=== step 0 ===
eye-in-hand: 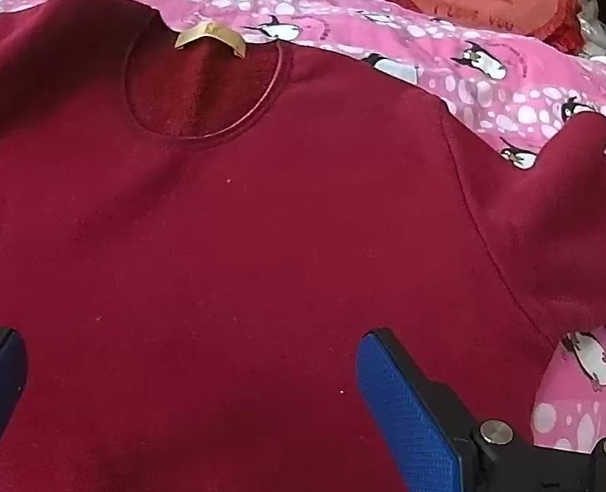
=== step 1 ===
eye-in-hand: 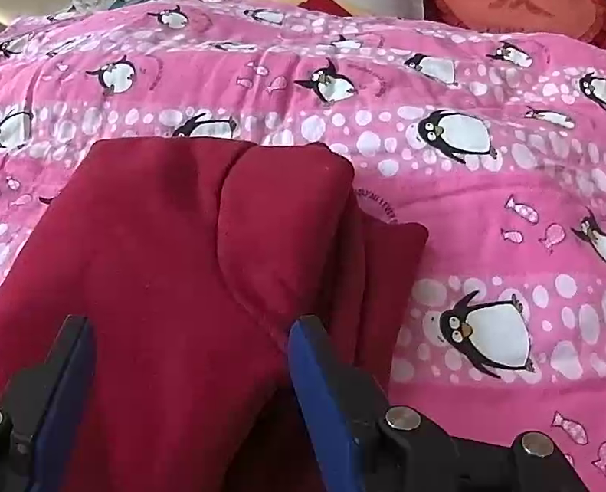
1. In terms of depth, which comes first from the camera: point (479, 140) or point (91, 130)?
point (479, 140)
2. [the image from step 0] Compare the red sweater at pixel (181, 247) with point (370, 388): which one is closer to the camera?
point (370, 388)
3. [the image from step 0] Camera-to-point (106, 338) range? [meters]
about 0.194 meters
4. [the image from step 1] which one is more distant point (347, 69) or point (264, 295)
point (347, 69)
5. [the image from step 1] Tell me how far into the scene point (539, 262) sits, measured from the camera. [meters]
about 0.259 meters
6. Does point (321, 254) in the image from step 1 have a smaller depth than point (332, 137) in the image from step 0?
yep
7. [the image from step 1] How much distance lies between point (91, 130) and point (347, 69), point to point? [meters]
about 0.227 meters
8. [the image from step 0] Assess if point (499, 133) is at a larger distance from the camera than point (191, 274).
yep
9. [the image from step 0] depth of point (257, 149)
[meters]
about 0.255 meters
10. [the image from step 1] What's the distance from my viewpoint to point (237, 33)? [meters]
about 0.480 meters
